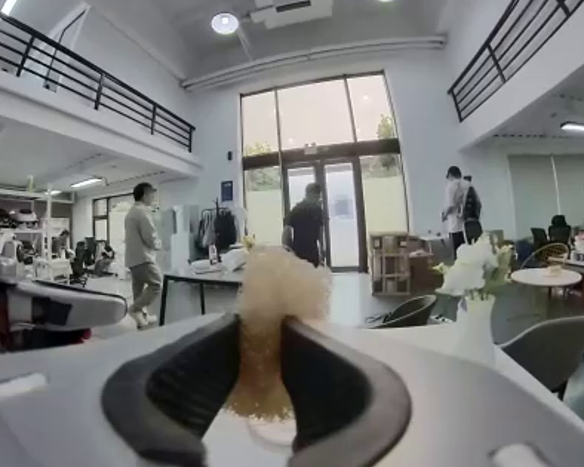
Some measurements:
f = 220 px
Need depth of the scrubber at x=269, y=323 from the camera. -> 94 millimetres, roughly.
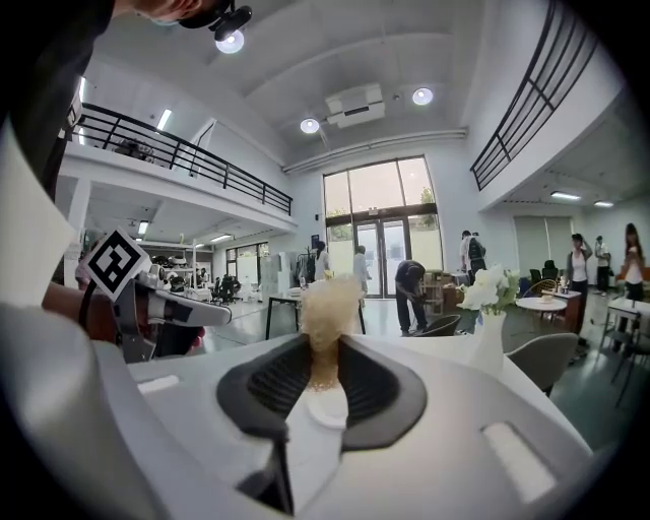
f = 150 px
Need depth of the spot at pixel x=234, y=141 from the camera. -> 3347 millimetres, roughly.
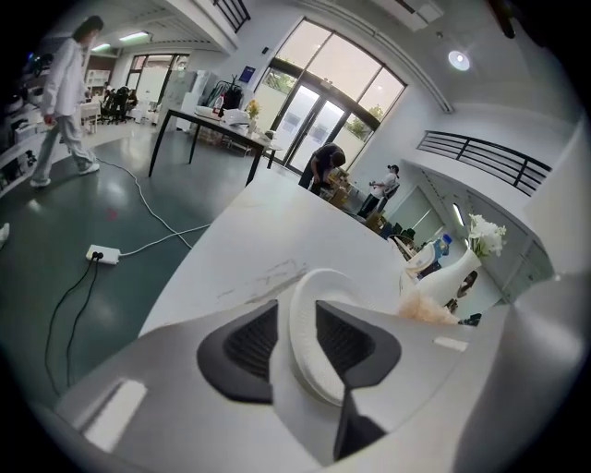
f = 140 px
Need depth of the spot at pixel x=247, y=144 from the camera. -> 956 millimetres, roughly.
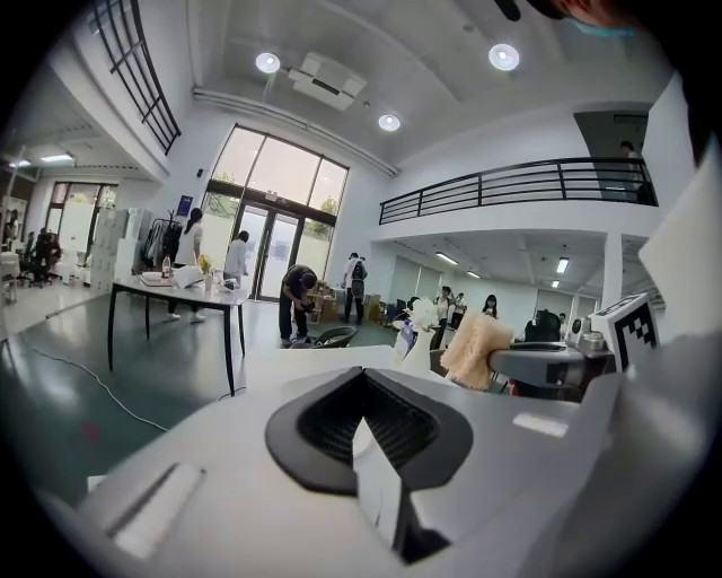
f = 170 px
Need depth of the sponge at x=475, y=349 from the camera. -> 157 millimetres, roughly.
